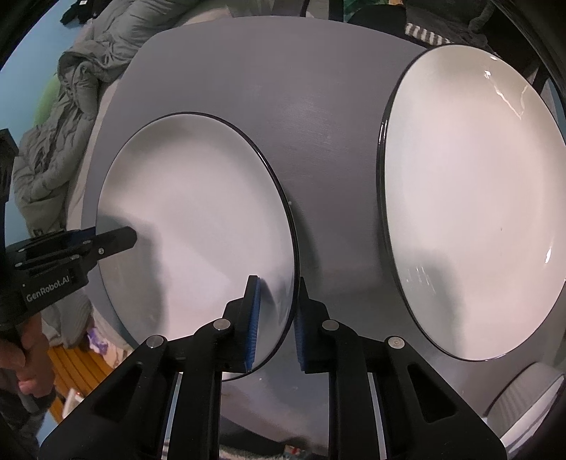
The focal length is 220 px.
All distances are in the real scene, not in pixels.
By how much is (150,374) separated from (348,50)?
0.662 ft

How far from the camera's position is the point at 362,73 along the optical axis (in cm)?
10.7

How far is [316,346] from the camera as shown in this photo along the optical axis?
0.069 meters

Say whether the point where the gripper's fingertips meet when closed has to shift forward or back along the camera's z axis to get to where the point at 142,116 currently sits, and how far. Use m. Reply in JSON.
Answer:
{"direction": "forward", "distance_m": 0.034}

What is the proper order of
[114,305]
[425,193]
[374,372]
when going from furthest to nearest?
1. [114,305]
2. [425,193]
3. [374,372]

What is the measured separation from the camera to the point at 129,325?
0.139m

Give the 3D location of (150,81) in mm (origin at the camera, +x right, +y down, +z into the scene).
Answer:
(-128, -154, 159)

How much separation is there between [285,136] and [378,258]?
0.304ft

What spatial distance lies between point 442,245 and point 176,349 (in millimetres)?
128

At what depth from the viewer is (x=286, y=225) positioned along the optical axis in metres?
0.103

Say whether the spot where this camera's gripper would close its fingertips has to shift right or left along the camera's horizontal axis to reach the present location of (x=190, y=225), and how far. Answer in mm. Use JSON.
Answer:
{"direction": "left", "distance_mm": 58}

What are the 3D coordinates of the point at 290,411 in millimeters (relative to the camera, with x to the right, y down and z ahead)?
(14, 161, 145)

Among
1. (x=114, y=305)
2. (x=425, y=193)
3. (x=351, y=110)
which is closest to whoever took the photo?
(x=425, y=193)

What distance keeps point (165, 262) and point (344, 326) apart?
0.445 ft

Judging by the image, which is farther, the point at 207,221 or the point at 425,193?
the point at 207,221

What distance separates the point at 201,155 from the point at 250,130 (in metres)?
0.038

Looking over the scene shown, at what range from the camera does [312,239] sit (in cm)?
12.8

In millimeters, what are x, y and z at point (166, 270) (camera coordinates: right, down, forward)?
(-83, 31, 152)

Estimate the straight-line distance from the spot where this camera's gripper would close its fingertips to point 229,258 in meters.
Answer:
0.035

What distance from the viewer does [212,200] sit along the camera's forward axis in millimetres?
131

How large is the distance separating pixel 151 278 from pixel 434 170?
8.04 inches

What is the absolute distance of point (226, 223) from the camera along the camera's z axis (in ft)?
0.424

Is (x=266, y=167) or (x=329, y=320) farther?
(x=266, y=167)

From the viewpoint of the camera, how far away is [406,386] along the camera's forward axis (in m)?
0.043

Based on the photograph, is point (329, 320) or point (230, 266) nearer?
point (329, 320)

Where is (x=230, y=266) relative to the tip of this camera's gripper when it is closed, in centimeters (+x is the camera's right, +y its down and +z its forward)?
(-2.8, -1.5, 0.3)

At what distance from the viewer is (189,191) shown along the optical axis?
13.5cm
